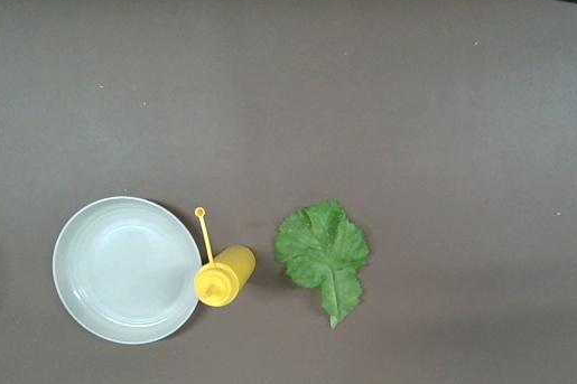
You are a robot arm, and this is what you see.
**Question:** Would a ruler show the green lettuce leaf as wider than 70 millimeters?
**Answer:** Yes

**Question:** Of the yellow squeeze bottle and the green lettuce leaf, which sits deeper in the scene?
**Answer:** The green lettuce leaf

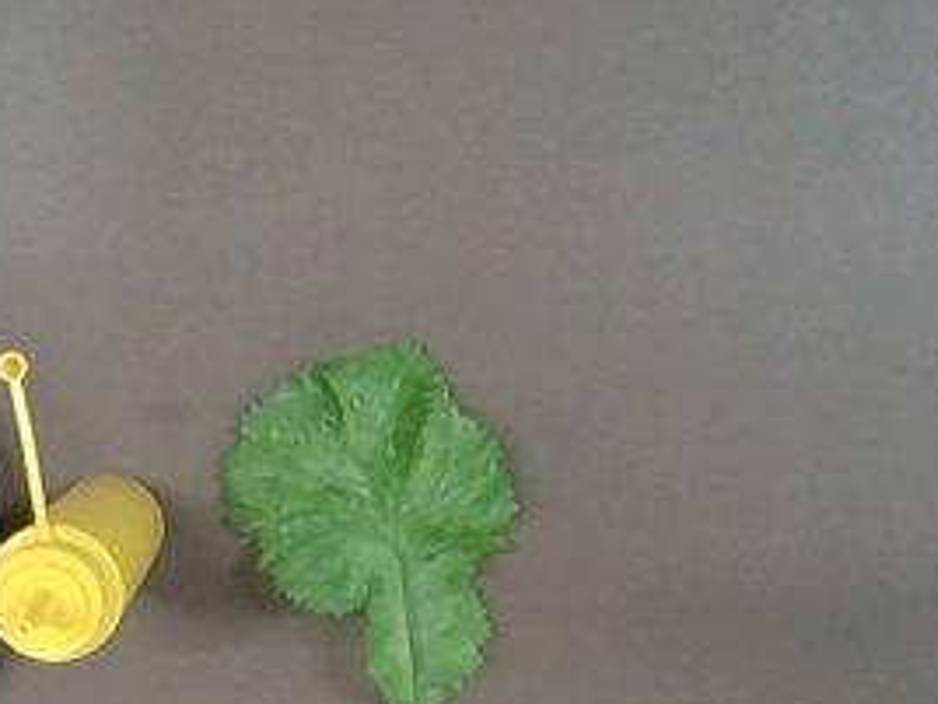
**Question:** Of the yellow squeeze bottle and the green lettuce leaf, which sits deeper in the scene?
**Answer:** The green lettuce leaf

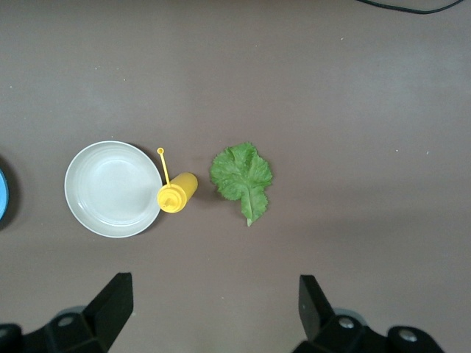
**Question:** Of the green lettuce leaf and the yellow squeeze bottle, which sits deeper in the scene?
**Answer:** The green lettuce leaf

